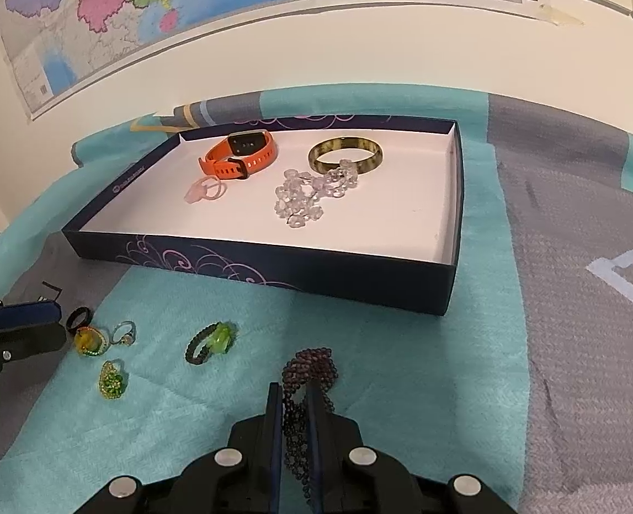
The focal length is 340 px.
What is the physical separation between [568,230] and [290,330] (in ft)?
0.639

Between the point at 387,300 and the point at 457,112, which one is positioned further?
the point at 457,112

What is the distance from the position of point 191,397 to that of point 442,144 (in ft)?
0.886

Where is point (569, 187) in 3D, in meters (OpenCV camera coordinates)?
(0.209, -0.066, 0.219)

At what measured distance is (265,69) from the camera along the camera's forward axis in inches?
14.31

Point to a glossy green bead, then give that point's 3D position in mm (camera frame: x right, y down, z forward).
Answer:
(209, 344), at (-50, 40, 148)

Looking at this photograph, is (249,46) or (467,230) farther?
(249,46)

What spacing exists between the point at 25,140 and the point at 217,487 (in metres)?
0.975

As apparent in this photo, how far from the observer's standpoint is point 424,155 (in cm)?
27.3

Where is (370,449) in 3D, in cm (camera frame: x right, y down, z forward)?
(1.5, 4.9, 7.6)

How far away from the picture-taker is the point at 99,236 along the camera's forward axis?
0.693 feet

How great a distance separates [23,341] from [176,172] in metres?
0.247

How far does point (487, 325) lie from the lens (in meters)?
0.143

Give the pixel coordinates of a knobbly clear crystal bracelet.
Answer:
(310, 198)

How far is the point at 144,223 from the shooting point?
26.5 centimetres

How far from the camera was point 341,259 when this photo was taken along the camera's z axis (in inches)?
5.88

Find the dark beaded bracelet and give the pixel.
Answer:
[307, 375]

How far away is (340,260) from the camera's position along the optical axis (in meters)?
0.150

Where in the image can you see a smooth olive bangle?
[346,154]

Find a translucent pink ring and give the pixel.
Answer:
[207,190]

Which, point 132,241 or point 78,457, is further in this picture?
point 132,241

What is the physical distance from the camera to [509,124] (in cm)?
29.0

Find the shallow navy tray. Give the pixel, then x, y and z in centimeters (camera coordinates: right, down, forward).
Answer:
(278,273), at (-1.9, 0.8, 17.2)
